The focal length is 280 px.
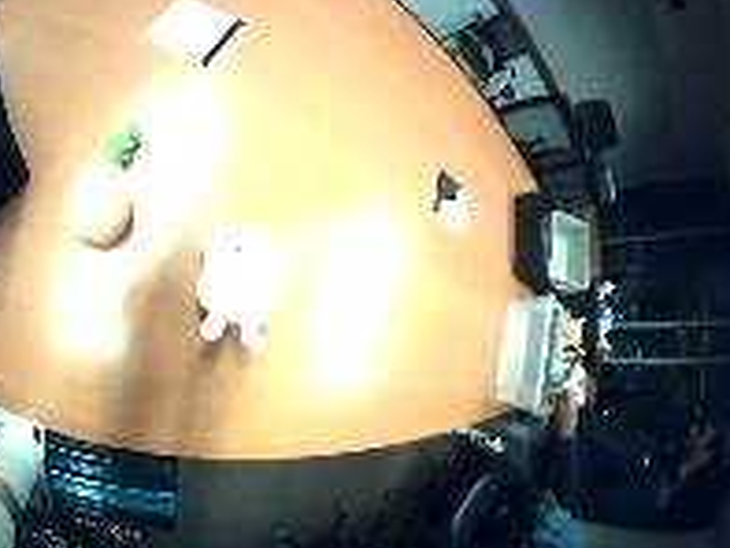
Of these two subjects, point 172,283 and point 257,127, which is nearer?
point 172,283

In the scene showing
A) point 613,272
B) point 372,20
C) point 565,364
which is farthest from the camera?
point 613,272

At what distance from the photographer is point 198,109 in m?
0.369

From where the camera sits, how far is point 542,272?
1000mm

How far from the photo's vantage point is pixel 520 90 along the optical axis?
2.349 m

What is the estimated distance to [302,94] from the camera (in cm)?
49.7

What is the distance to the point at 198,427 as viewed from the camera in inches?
13.87

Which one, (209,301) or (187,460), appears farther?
(187,460)

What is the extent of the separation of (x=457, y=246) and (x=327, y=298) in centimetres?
48.7

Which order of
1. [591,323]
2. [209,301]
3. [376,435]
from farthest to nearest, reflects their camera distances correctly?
[591,323]
[376,435]
[209,301]

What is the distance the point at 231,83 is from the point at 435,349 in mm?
772

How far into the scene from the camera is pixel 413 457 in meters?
1.752

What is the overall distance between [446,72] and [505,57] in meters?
1.883

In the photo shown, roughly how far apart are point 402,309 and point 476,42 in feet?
8.624

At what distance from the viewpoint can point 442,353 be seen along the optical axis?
0.753m

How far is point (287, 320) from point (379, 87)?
62.6 cm

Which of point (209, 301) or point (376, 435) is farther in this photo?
point (376, 435)

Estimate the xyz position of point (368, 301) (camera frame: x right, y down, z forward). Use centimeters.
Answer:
(0.8, 5.9, 58.7)

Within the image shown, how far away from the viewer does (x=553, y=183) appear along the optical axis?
2.845 meters

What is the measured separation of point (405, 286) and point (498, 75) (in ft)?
9.703

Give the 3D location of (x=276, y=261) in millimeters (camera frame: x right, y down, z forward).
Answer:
(-129, -19, 390)

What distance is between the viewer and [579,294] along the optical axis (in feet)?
4.234

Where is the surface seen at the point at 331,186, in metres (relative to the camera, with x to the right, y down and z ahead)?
(-0.066, -0.173, 0.536)
